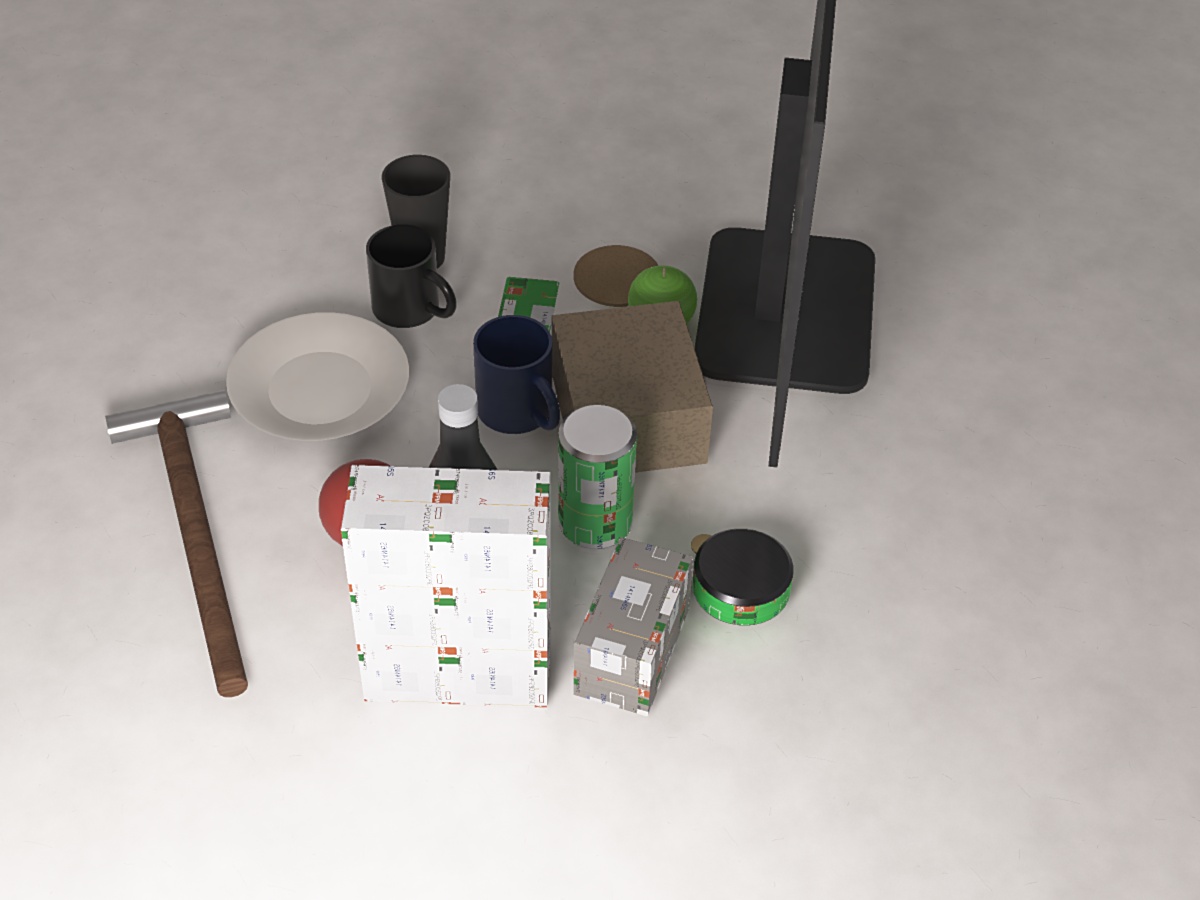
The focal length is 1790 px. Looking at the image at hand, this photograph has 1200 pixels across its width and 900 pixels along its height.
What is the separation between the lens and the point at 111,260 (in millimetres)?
1821

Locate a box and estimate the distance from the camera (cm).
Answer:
(632,626), 143.0 cm

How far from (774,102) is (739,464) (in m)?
0.556

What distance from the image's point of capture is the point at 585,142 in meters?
1.967

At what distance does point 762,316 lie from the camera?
5.783 feet

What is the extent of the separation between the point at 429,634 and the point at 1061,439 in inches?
25.63

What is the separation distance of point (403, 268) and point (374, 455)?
18.9cm

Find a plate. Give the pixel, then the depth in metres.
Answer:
(317, 376), 1.709 metres

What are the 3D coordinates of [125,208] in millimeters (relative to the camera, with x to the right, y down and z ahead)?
(-497, -253, 1876)

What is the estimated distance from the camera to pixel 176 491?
5.194 ft

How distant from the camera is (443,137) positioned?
196.8 cm

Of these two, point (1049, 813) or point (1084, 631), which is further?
point (1084, 631)

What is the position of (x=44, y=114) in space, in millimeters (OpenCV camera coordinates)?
(-615, -371, 1982)

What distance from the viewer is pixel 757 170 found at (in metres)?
1.940

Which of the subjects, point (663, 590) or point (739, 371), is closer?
point (663, 590)

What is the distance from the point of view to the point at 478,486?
4.371 feet

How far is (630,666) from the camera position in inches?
55.75

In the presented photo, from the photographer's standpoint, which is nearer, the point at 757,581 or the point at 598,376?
the point at 757,581

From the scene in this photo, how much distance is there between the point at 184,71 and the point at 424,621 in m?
0.931
